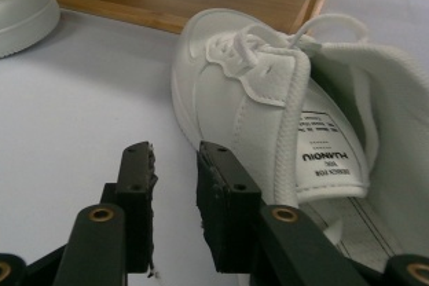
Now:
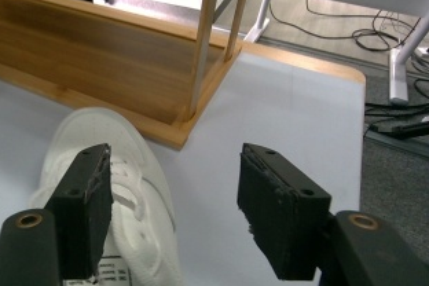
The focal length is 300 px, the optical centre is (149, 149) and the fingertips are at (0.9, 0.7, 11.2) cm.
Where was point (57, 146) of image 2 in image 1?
[192, 38]
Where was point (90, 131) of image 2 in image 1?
[226, 24]
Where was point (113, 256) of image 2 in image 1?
[316, 112]
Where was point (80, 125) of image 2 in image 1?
[210, 21]
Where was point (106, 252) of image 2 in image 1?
[308, 106]
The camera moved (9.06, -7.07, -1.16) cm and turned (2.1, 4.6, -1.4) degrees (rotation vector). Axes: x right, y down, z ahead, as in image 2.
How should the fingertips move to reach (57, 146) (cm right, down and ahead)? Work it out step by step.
Match in image 1: (192, 38)
Lens distortion: small
With the camera's turn undone = (192, 38) rotated by (-2.1, -4.6, 1.4) degrees = (170, 52)
Disparity in x = 170 − 57 = 113 px
Pixels from centre = 170 − 149 = 21 px
Depth = (focal length × move right − pixels from centre × move ahead) / disparity = (300 × 9.06 − 21 × (-1.16)) / 113 = (2718 − (-24.36)) / 113 = 2742.36 / 113 = 24.3 cm
Right of the camera = (x − centre x) × depth / focal length = (57 − 149) × 24.3 / 300 = -7.5 cm
Down from the camera = (y − centre y) × depth / focal length = (146 − 149) × 24.3 / 300 = -0.2 cm
From the fingertips = (right, down, depth) − fingertips = (-7.5, -0.2, 24.3) − (0.9, 0.7, 11.2) = (-8.4, -0.9, 13.1) cm
Would the fingertips close on that exact spot? no
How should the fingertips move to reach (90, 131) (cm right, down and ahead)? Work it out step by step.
Match in image 1: (226, 24)
Lens distortion: small
With the camera's turn undone = (226, 24) rotated by (-2.1, -4.6, 1.4) degrees = (203, 40)
Disparity in x = 203 − 90 = 113 px
Pixels from centre = 203 − 149 = 54 px
Depth = (focal length × move right − pixels from centre × move ahead) / disparity = (300 × 9.06 − 54 × (-1.16)) / 113 = (2718 − (-62.64)) / 113 = 2780.64 / 113 = 24.6 cm
Right of the camera = (x − centre x) × depth / focal length = (90 − 149) × 24.6 / 300 = -4.8 cm
Down from the camera = (y − centre y) × depth / focal length = (131 − 149) × 24.6 / 300 = -1.5 cm
From the fingertips = (right, down, depth) − fingertips = (-4.8, -1.5, 24.6) − (0.9, 0.7, 11.2) = (-5.7, -2.2, 13.4) cm
Would the fingertips close on that exact spot? no
